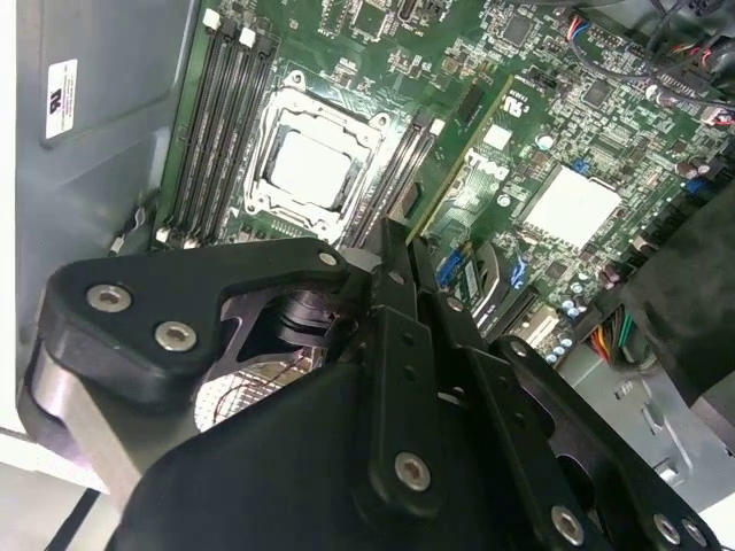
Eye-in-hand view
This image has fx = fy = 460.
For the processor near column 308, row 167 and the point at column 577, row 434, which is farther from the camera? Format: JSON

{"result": "processor near column 308, row 167"}

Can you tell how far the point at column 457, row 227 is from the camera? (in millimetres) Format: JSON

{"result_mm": 310}

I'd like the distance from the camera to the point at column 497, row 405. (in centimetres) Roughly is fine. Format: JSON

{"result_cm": 8}

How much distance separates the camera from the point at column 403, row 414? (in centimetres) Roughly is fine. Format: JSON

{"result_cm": 7}

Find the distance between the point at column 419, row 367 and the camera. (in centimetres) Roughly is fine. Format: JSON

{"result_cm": 9}

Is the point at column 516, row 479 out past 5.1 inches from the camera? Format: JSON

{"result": false}

